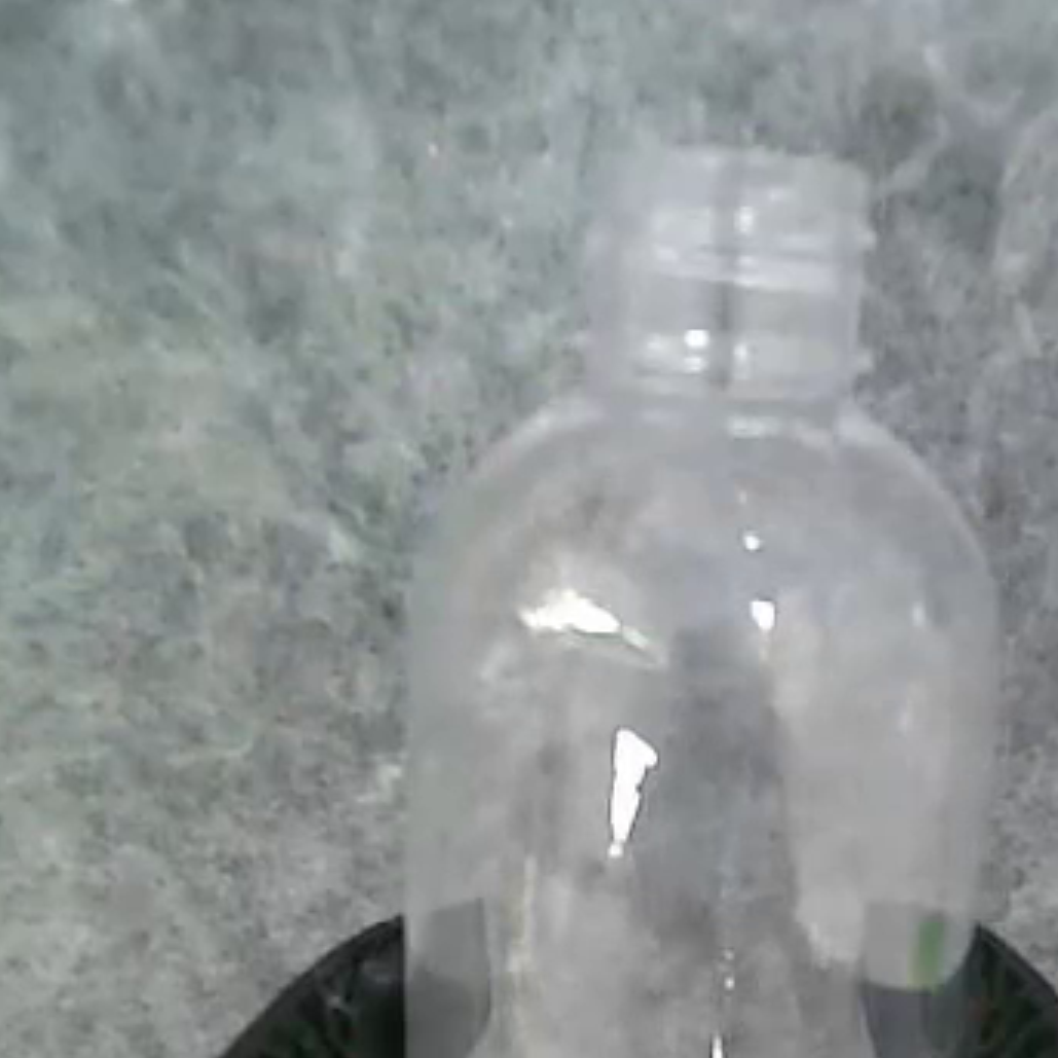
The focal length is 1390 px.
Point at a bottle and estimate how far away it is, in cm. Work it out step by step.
Location: (704, 624)
Edges: (409, 802), (986, 818)
Apparent span = √((986 − 409)² + (818 − 802)²) = 577 px
Physical span ≈ 5.4 cm
Distance from the camera = focal length × physical span / apparent span = 1390 × 5.4 / 577 = 13.0 cm
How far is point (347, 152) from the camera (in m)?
0.11
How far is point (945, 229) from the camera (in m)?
0.12
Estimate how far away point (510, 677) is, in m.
0.12
